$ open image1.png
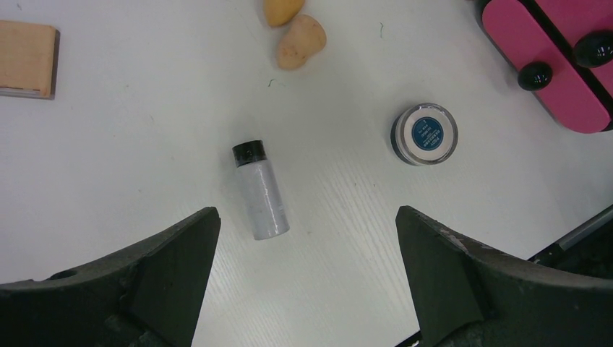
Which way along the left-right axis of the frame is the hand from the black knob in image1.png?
left
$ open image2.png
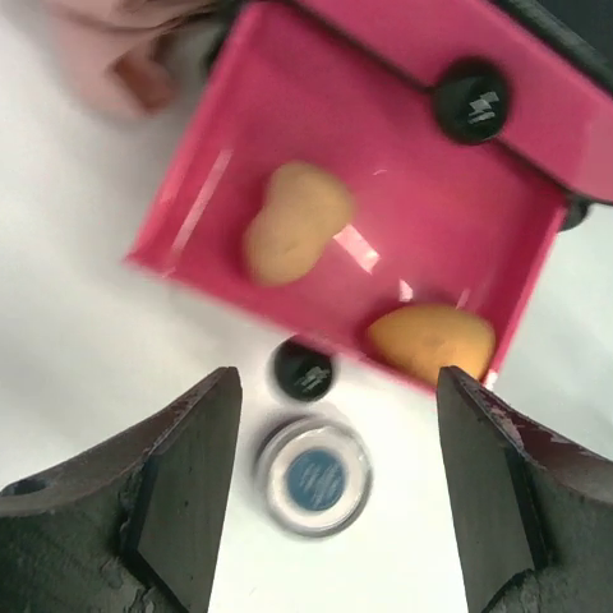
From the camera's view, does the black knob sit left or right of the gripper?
right
